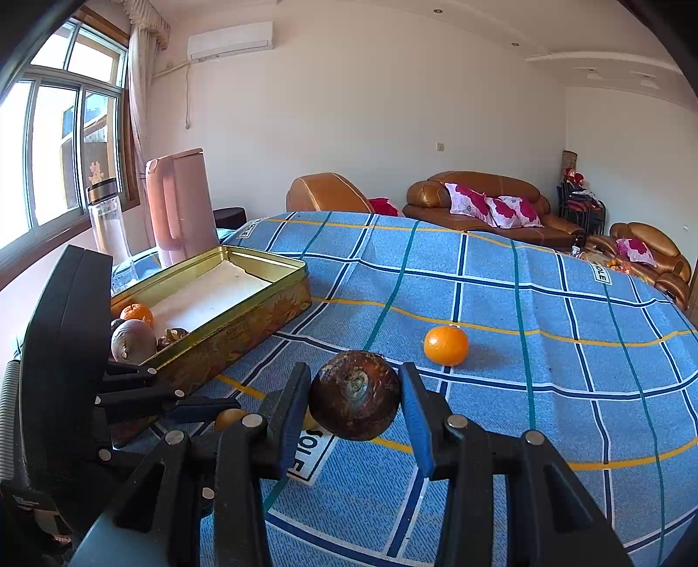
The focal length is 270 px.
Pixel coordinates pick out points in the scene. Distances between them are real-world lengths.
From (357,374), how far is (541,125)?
4386 millimetres

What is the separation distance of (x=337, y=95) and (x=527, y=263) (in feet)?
8.360

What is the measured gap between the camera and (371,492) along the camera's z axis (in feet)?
0.429

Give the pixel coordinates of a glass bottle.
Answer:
(107, 223)

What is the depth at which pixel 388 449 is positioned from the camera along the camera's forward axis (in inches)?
6.21

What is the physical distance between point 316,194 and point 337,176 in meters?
0.245

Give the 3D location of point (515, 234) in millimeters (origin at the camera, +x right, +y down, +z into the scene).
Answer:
(1494, -603, 2077)

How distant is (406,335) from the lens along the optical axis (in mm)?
264

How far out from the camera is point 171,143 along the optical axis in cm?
176.5

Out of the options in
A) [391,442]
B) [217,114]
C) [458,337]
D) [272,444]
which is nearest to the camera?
[272,444]

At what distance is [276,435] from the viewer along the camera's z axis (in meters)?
0.073

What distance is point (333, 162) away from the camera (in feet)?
7.638

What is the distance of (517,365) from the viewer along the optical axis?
21.3 centimetres

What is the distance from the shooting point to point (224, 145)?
6.431ft

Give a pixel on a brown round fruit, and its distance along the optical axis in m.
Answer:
(354, 395), 0.105 m

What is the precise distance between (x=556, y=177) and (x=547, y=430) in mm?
4542

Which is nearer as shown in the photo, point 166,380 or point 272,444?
point 272,444

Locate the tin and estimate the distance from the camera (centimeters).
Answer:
[244,323], 23.9 centimeters

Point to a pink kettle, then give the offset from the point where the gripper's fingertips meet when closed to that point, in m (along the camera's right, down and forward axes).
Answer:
(181,205), offset (-0.308, -0.207, 0.260)

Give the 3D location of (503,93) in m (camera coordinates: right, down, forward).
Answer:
(1.896, -2.594, 2.203)

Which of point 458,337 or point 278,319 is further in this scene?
point 278,319
